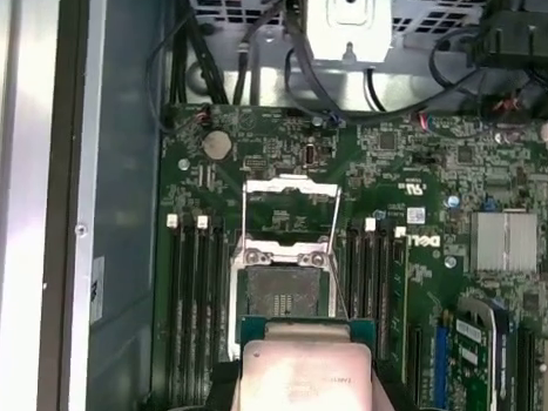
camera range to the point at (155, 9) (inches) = 12
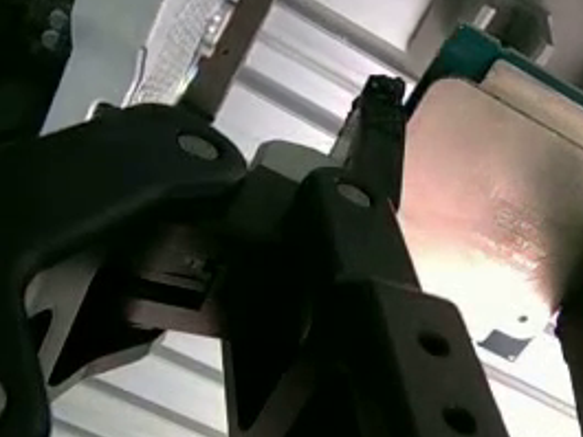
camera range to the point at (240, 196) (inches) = 4
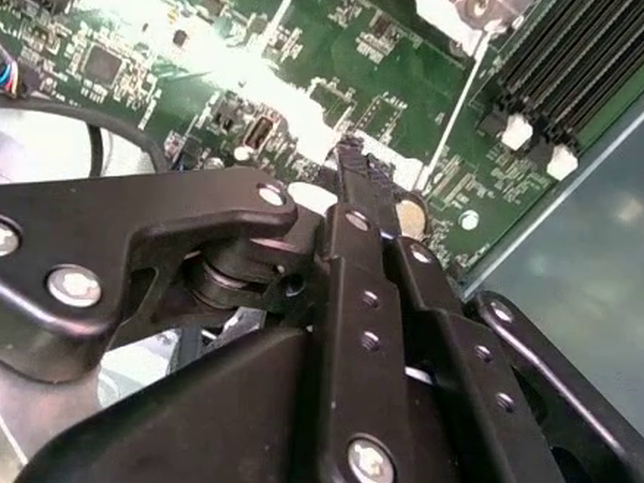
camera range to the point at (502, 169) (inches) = 9
